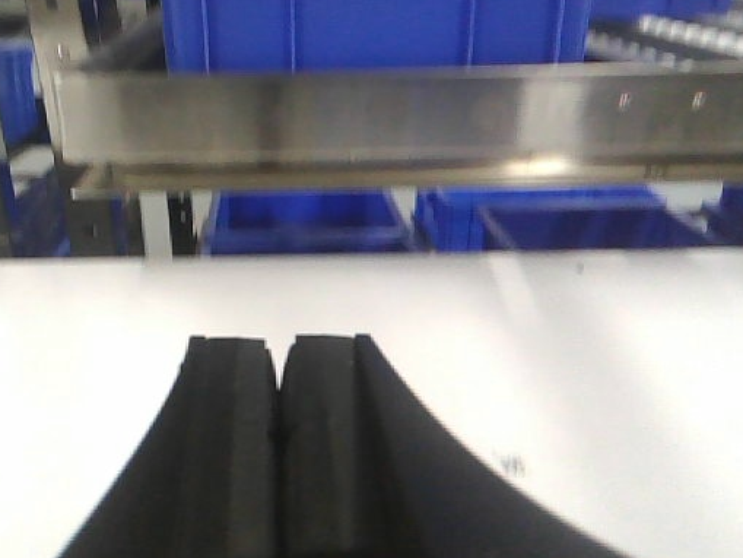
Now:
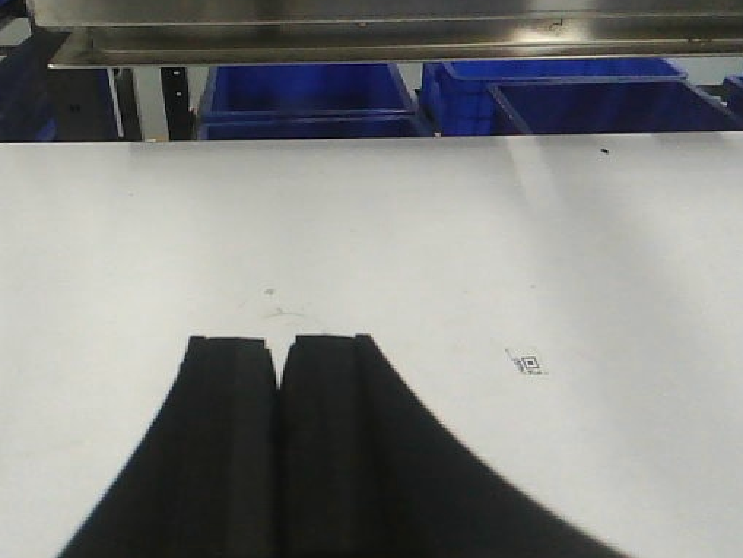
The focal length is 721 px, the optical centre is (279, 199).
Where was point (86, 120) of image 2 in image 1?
[99, 239]
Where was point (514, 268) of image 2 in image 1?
[498, 374]
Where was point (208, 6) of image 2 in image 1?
[215, 140]
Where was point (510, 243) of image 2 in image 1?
[494, 351]
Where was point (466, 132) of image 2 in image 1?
[459, 250]
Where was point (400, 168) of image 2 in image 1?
[391, 283]
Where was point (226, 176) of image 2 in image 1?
[231, 291]
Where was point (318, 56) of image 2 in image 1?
[314, 182]
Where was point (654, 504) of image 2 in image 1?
out of view
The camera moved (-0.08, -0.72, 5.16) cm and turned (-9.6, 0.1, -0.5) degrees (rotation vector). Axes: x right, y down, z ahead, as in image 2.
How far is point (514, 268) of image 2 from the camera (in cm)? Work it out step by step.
In image 1: (498, 374)
Lens distortion: small
With the camera's turn undone = (498, 374) rotated by (9.6, -0.1, 0.5) degrees = (490, 252)
Parallax in x = 490 - 514 = -24 px
Pixels from centre = 490 - 279 = 211 px
Depth = (focal length * move right - pixels from centre * move ahead) / parallax = (721 * (-0.08) - 211 * 5.16) / (-24) = (-57.68 - 1088.76) / (-24) = -1146.44 / (-24) = 47.8 cm
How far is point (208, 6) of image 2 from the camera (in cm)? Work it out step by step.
In image 1: (215, 140)
Lens distortion: small
With the camera's turn undone = (215, 140) rotated by (9.6, -0.1, 0.5) degrees = (213, 15)
Parallax in y = 15 - 6 = 9 px, too small to triangulate
Depth by eye ≈ 50.8 cm
